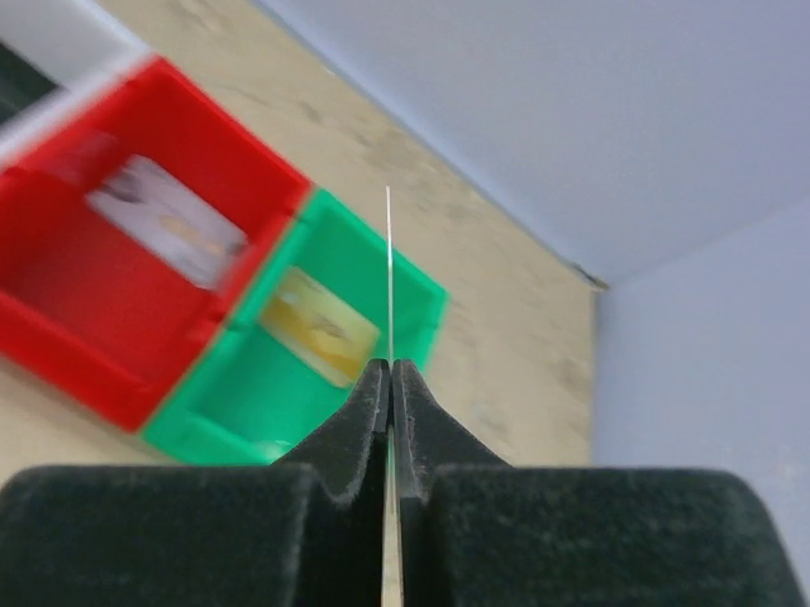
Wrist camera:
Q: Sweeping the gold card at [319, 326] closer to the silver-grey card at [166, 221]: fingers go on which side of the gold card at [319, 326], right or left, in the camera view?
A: Right.
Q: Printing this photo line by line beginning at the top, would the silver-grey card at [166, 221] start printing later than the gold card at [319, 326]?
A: No.
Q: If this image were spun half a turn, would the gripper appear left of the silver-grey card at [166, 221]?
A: Yes.
